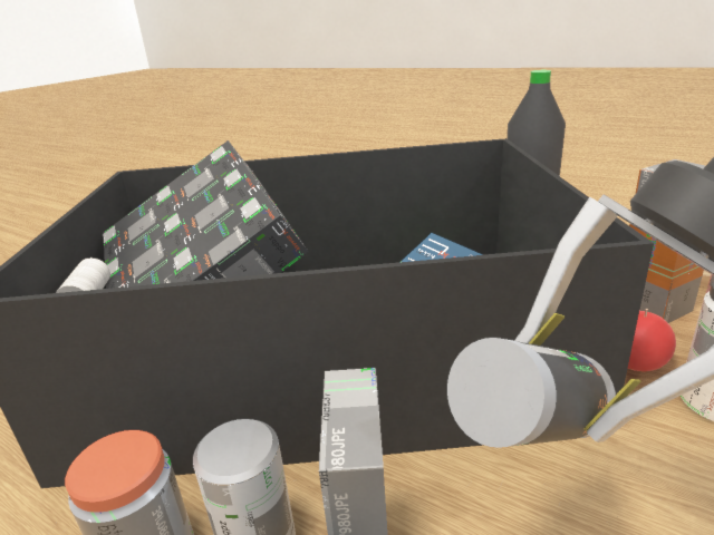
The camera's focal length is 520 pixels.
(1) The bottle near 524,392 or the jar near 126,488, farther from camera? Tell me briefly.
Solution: the jar
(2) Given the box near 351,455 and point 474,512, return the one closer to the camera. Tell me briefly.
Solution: Pretty sure it's the box near 351,455.
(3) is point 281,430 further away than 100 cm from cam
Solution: No
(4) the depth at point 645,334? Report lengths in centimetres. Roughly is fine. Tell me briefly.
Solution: Point 645,334 sits about 59 cm away.
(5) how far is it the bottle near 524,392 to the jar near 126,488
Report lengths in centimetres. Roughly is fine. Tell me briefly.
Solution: roughly 29 cm
